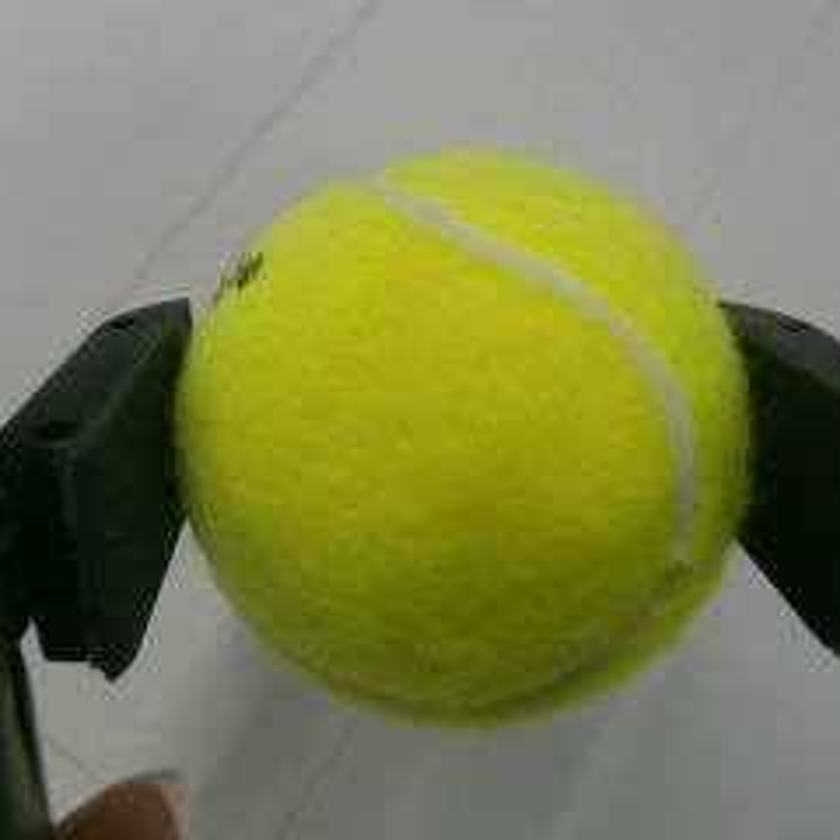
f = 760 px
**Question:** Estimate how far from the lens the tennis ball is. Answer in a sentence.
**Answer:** The depth is 7.4 centimetres.

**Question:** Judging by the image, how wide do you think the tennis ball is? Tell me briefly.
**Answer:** Around 6.6 centimetres, I'd say.

